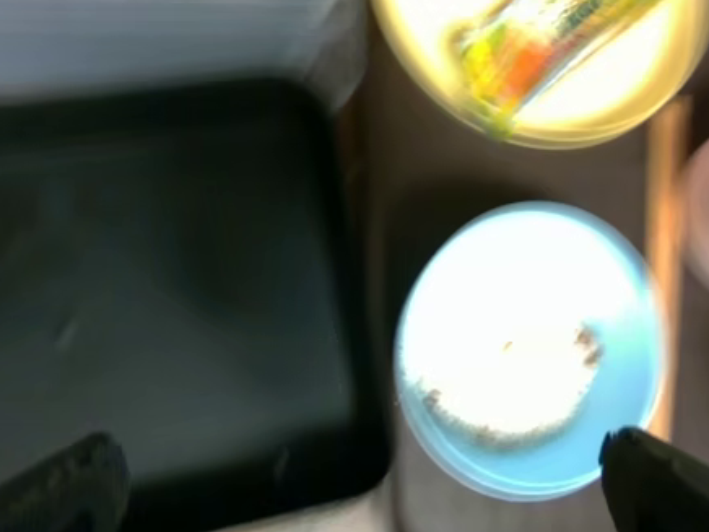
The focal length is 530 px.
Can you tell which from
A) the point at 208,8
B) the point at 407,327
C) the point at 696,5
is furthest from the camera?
the point at 696,5

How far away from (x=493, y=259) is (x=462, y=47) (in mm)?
114

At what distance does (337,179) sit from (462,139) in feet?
0.264

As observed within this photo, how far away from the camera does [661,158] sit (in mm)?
294

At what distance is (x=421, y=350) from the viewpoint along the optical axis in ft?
0.842

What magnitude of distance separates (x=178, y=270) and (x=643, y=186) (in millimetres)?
253

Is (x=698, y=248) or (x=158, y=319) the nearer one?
(x=158, y=319)

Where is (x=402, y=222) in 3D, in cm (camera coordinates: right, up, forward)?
(2.4, 2.2, 26.9)

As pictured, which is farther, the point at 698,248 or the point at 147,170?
the point at 698,248

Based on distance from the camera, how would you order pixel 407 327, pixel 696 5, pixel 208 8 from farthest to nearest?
pixel 696 5 > pixel 208 8 > pixel 407 327

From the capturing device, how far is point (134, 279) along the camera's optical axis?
9.69 inches

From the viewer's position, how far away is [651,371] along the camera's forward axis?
25.1 cm

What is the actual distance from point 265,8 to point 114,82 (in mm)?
82

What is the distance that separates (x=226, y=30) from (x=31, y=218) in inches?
5.08

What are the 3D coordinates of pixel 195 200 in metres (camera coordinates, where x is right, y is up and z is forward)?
(-0.076, 0.031, 0.254)

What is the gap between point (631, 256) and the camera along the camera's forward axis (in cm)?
28.8

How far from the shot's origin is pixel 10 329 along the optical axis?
235 mm

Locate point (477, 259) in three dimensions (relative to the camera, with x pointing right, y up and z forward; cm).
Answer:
(5.9, 0.3, 25.4)

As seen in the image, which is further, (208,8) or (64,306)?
(208,8)

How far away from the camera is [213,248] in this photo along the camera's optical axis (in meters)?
0.253

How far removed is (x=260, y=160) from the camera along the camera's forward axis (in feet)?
0.857

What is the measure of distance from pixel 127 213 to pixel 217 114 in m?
0.063

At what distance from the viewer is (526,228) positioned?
0.251 m
